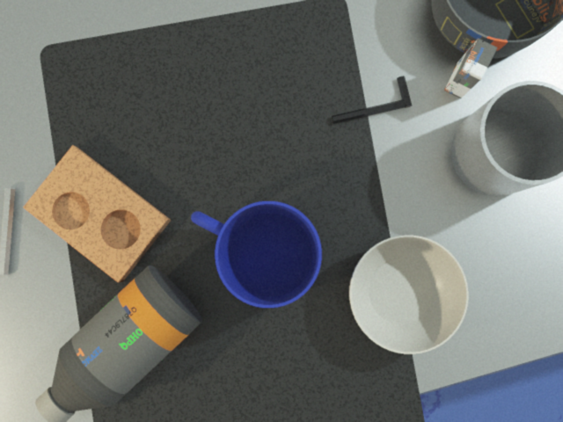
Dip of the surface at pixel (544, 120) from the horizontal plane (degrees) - 90°
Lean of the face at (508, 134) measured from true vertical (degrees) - 90°
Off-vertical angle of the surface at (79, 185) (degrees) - 90°
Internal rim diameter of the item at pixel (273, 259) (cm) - 7.6 centimeters
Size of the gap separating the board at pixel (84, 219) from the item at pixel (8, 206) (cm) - 1.2 centimeters
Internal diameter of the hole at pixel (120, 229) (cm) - 3.4 centimeters
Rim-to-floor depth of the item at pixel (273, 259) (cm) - 7.5 centimeters
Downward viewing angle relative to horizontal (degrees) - 86°
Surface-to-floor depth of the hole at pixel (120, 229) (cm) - 1.3 centimeters
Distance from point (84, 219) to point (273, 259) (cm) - 16.8 centimeters
